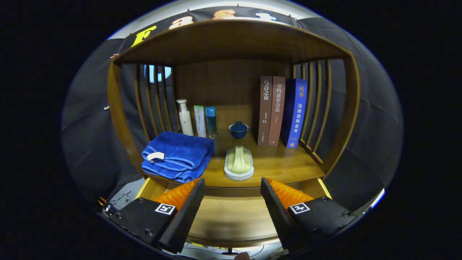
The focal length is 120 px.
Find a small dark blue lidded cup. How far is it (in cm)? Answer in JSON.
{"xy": [238, 129], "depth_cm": 43.5}
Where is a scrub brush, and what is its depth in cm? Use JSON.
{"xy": [238, 169], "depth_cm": 26.2}
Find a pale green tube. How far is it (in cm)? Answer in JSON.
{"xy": [199, 121], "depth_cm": 44.1}
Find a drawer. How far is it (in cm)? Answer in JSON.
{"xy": [231, 216], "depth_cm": 25.6}
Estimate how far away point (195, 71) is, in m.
0.425
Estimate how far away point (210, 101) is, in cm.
49.6
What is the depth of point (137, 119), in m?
0.834
